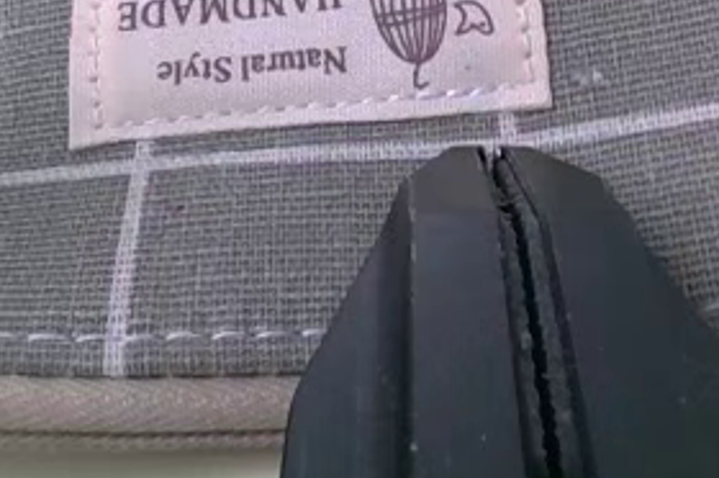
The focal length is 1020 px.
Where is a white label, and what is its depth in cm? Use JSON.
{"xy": [311, 50], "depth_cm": 10.9}
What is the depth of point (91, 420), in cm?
9.5
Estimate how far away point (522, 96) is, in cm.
10.2
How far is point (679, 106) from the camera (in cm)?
9.8
